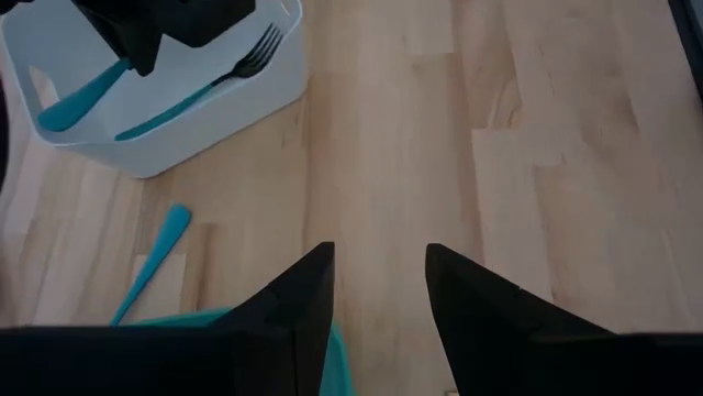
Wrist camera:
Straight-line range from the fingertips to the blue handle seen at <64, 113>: 25.2 centimetres.
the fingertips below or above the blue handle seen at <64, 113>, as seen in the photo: Below.
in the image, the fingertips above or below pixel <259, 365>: Above.
